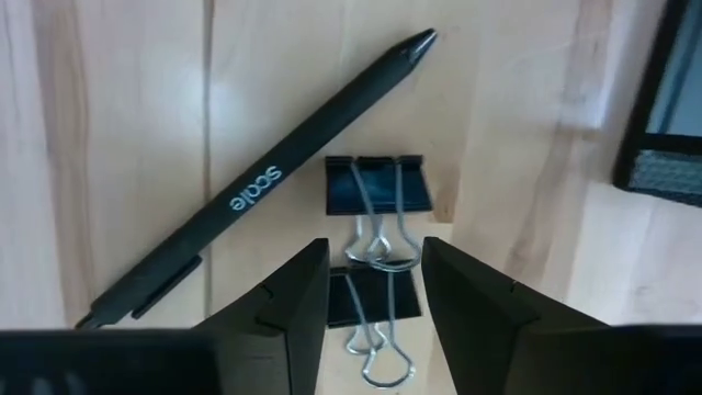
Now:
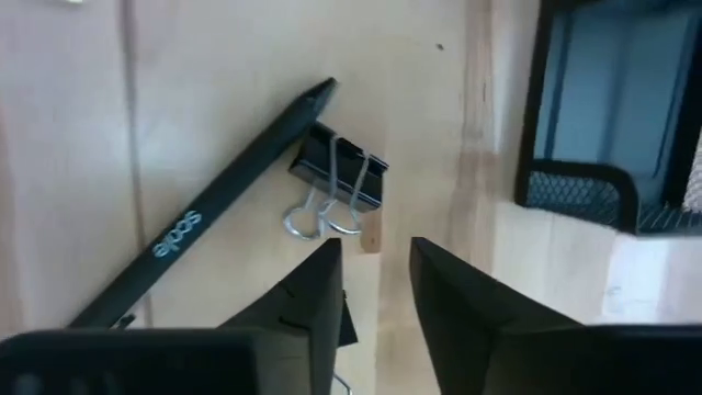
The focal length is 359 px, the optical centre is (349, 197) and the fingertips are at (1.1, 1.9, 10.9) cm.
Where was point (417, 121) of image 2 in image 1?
[513, 79]
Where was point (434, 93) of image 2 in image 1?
[537, 47]
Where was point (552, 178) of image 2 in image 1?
[670, 157]
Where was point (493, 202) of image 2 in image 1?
[587, 180]
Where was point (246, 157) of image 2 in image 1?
[327, 109]
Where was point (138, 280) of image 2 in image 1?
[205, 229]
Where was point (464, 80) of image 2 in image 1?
[574, 33]
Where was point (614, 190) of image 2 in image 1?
out of view
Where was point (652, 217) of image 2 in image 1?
out of view
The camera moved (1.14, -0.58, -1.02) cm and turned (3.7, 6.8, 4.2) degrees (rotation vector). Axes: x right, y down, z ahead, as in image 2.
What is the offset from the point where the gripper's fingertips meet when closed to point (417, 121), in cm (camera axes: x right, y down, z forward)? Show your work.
Match in image 1: (513, 79)
Lens distortion: small
With the camera's turn undone = (513, 79) rotated by (-3.7, -6.8, -4.2) degrees = (454, 99)
Parallax in x = 454 − 417 = 37 px
Pixels from centre = 454 − 349 = 105 px
Depth = (focal length × move right − pixels from centre × move ahead) / parallax = (359 × 1.14 − 105 × (-1.02)) / 37 = (409.26 − (-107.1)) / 37 = 516.36 / 37 = 14.0 cm
Right of the camera = (x − centre x) × depth / focal length = (417 − 349) × 14.0 / 359 = 2.7 cm
Down from the camera = (y − centre y) × depth / focal length = (121 − 197) × 14.0 / 359 = -3.0 cm
From the fingertips = (right, down, depth) − fingertips = (2.7, -3.0, 14.0) − (1.1, 1.9, 10.9) = (1.6, -4.9, 3.1) cm
Would closing now pinch that exact spot? no
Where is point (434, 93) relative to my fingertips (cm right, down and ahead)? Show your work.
Match in image 1: (537, 47)
Lens distortion: small
With the camera's turn undone = (537, 47) rotated by (-3.7, -6.8, -4.2) degrees = (472, 69)
Parallax in x = 472 − 434 = 38 px
Pixels from centre = 472 − 349 = 123 px
Depth = (focal length × move right − pixels from centre × move ahead) / parallax = (359 × 1.14 − 123 × (-1.02)) / 38 = (409.26 − (-125.46)) / 38 = 534.72 / 38 = 14.1 cm
Right of the camera = (x − centre x) × depth / focal length = (434 − 349) × 14.1 / 359 = 3.3 cm
Down from the camera = (y − centre y) × depth / focal length = (93 − 197) × 14.1 / 359 = -4.1 cm
From the fingertips = (right, down, depth) − fingertips = (3.3, -4.1, 14.1) − (1.1, 1.9, 10.9) = (2.2, -6.0, 3.2) cm
Would closing now pinch that exact spot? no
